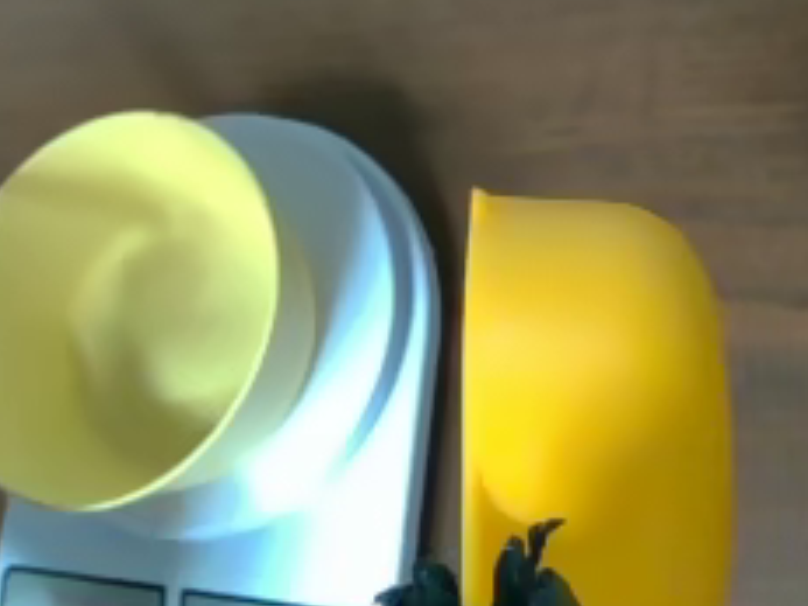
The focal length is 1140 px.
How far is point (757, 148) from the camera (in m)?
0.36
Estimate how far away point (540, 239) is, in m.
0.12
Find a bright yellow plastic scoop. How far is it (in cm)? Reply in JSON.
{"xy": [592, 390], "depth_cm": 11.5}
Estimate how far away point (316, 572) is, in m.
0.35
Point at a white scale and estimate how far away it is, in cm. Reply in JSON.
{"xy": [152, 593], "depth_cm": 36.5}
